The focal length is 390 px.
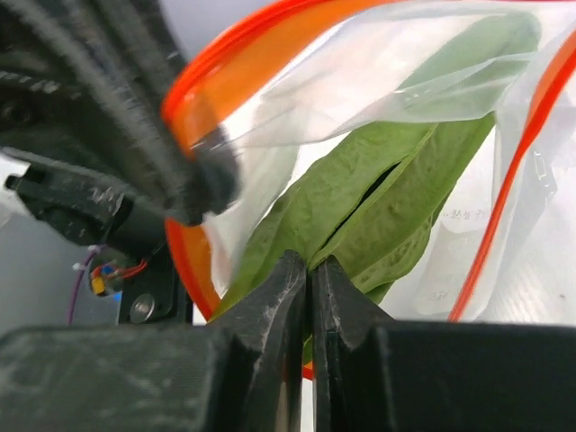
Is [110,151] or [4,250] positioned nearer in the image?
[110,151]

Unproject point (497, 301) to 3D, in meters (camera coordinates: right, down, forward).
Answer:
(0.147, 0.060, 0.261)

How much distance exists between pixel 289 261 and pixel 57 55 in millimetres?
84

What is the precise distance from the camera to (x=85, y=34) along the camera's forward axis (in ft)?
0.282

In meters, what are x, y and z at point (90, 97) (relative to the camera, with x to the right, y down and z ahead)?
(-0.045, -0.027, 0.091)

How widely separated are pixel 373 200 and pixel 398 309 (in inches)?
7.07

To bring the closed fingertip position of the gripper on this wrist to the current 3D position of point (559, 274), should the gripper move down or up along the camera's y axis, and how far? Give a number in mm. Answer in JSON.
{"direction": "down", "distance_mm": 22}

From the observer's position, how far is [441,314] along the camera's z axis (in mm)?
270

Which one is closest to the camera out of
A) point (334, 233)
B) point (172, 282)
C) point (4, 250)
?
point (334, 233)

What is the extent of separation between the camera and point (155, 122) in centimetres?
8.6

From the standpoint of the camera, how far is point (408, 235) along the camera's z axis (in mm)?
143

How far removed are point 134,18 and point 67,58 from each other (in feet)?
0.058

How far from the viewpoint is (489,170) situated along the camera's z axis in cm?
31.1

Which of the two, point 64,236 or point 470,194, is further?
point 64,236

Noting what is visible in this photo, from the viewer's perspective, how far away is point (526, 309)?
0.250 metres

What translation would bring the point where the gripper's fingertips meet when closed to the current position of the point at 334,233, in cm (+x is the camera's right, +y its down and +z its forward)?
(0.8, -1.1, -1.3)

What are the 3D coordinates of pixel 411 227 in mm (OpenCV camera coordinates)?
(47, 4, 143)

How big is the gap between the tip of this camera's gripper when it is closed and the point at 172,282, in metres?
0.290

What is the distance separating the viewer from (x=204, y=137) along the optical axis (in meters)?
0.092

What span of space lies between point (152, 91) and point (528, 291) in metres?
0.268

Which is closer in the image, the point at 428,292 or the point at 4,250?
the point at 428,292

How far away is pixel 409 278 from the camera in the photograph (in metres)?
0.296

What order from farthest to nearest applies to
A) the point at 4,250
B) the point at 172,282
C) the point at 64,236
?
the point at 4,250
the point at 172,282
the point at 64,236

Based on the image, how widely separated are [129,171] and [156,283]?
0.342 meters

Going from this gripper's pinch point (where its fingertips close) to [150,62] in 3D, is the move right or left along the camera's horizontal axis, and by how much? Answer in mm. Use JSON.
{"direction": "left", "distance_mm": 40}

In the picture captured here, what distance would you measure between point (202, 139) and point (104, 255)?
1.373 feet

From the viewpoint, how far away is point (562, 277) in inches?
9.77
